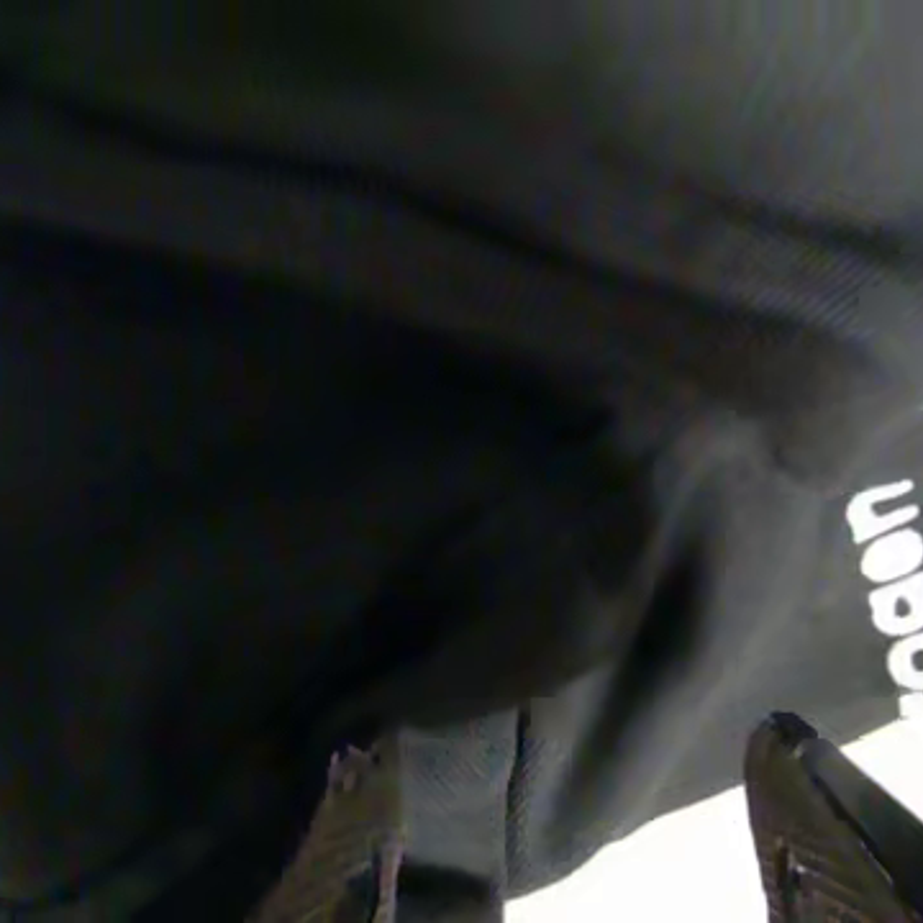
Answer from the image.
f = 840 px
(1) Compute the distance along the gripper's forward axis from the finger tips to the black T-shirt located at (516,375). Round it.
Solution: Looks like 3 centimeters.
